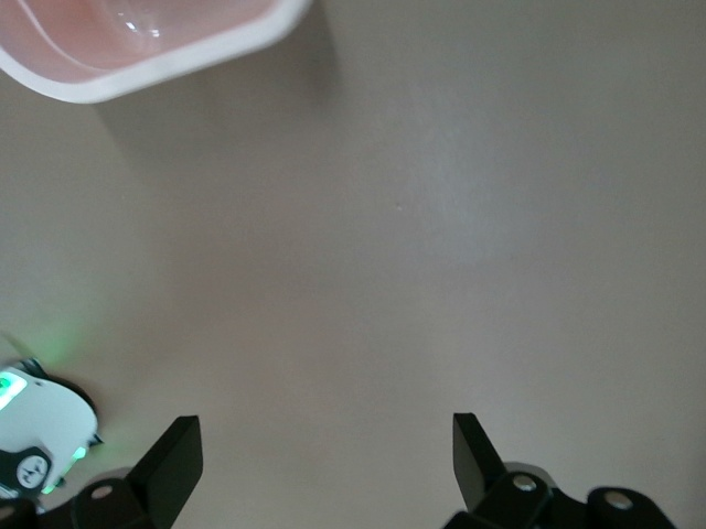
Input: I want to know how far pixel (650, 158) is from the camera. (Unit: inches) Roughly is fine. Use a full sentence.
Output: From the viewpoint of this photo, pixel (650, 158) is 18 inches away.
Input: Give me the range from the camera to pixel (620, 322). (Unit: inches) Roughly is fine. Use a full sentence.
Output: The camera depth at pixel (620, 322) is 22 inches.
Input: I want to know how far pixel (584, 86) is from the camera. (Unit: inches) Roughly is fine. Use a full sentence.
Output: The camera depth at pixel (584, 86) is 17 inches.
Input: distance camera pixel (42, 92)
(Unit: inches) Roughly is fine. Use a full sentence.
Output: The distance between the lens and pixel (42, 92) is 11 inches.
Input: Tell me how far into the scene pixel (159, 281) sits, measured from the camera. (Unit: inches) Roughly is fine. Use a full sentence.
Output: The camera is separated from pixel (159, 281) by 21 inches.
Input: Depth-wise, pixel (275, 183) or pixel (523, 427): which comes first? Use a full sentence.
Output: In the comparison between pixel (275, 183) and pixel (523, 427), the closer to the camera is pixel (275, 183).
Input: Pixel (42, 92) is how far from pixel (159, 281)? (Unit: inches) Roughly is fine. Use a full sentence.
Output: The distance from pixel (159, 281) to pixel (42, 92) is 11 inches.
